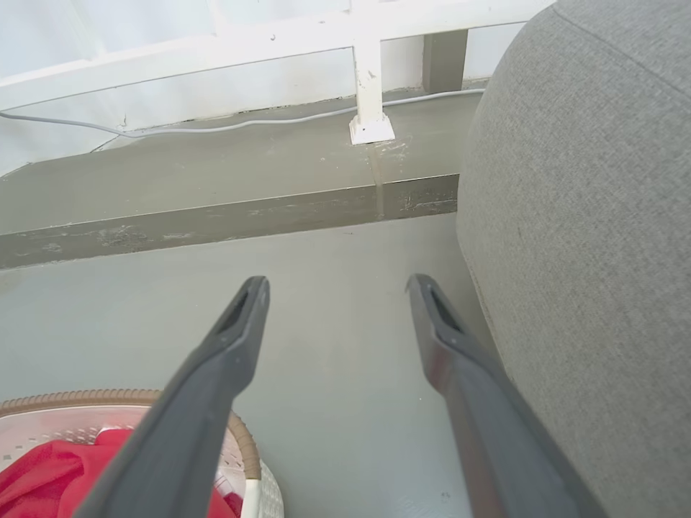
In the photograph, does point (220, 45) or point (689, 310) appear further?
point (220, 45)

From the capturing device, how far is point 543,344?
8.49 inches

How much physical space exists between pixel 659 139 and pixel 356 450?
337mm

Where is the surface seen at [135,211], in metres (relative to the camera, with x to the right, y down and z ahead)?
(-0.334, -0.076, 0.542)

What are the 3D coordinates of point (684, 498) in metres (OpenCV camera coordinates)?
(0.120, 0.085, 0.124)

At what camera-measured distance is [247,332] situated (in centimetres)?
8.3

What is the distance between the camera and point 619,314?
155mm

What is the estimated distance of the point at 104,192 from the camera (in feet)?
1.95

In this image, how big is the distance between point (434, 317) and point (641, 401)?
11.9 cm

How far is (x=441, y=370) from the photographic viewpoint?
0.278 feet

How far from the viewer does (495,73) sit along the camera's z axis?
0.29 meters

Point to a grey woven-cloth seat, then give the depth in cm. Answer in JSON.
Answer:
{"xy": [643, 215], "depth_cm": 14.8}

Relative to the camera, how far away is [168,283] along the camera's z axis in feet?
1.74

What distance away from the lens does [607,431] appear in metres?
0.17

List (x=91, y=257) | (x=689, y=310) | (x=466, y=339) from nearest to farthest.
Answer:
(x=466, y=339)
(x=689, y=310)
(x=91, y=257)

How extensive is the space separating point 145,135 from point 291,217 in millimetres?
439

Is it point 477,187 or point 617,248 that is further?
point 477,187

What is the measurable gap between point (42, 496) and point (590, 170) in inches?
16.52
